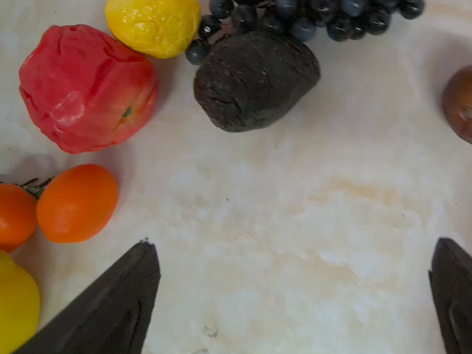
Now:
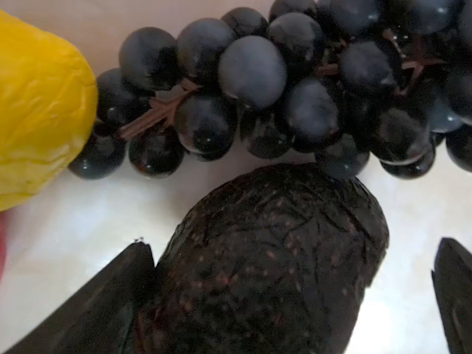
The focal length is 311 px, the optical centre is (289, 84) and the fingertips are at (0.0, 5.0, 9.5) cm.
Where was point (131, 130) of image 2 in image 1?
[212, 39]
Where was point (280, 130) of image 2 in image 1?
[275, 18]
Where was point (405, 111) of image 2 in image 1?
out of view
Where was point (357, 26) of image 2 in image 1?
out of view
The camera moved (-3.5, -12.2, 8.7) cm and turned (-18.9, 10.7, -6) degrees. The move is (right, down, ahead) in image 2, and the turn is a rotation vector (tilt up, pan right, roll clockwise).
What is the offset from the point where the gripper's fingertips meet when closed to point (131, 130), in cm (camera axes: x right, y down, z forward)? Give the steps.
In image 1: (212, 39)
Lens distortion: small
Corrected for the turn = (212, 39) rotated by (18.9, -10.7, 6) degrees = (145, -97)
Shift in y = -97 − 130 = -227 px
Pixels from centre = -97 − 84 = -181 px
Depth = (focal length × move down − pixels from centre × move ahead) / shift = (311 × (-12.2) − (-181) × 8.7) / (-227) = (-3794.2 − (-1574.7)) / (-227) = -2219.5 / (-227) = 9.8 cm
Right of the camera = (x − centre x) × depth / focal length = (131 − 289) × 9.8 / 311 = -5.0 cm
Down from the camera = (y − centre y) × depth / focal length = (130 − 84) × 9.8 / 311 = 1.4 cm
Offset = (right, down, depth) − fingertips = (-5.0, 1.4, 9.8) − (0.0, 5.0, 9.5) = (-5.0, -3.6, 0.3) cm
Between the fingers? no
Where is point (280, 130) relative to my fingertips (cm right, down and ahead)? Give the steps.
In image 1: (275, 18)
Lens distortion: small
Corrected for the turn = (275, 18) rotated by (18.9, -10.7, 6) degrees = (223, -110)
Shift in y = -110 − 130 = -240 px
Pixels from centre = -110 − 84 = -194 px
Depth = (focal length × move down − pixels from centre × move ahead) / shift = (311 × (-12.2) − (-194) × 8.7) / (-240) = (-3794.2 − (-1687.8)) / (-240) = -2106.4 / (-240) = 8.8 cm
Right of the camera = (x − centre x) × depth / focal length = (280 − 289) × 8.8 / 311 = -0.3 cm
Down from the camera = (y − centre y) × depth / focal length = (130 − 84) × 8.8 / 311 = 1.3 cm
Offset = (right, down, depth) − fingertips = (-0.3, 1.3, 8.8) − (0.0, 5.0, 9.5) = (-0.3, -3.7, -0.7) cm
Between the fingers? no
